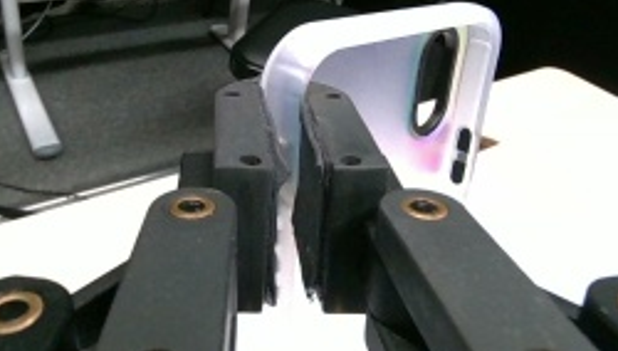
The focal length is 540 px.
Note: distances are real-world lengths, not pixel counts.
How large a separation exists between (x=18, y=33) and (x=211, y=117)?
588 millimetres

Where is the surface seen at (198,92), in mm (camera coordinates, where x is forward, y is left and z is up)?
(1653, 348, 262)

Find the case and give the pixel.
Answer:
(394, 85)

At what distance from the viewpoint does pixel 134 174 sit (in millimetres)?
1318

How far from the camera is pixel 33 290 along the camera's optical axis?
60mm

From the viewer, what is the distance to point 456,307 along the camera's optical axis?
0.196 ft

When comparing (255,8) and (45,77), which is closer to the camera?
(45,77)

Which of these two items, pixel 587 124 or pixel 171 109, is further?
pixel 171 109

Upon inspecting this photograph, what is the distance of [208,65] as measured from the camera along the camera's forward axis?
5.859 ft

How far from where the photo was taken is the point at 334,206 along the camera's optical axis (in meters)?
0.083

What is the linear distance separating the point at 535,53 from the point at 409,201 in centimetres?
141.6

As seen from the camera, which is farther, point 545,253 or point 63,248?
point 545,253

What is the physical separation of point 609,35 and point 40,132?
4.434ft

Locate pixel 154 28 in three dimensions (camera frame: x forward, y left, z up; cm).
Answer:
(192.2, 57.8, 55.1)

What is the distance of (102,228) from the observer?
35.2cm

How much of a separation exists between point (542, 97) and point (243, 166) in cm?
60.3

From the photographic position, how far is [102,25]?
1.863m

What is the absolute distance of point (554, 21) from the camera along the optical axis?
4.239 feet
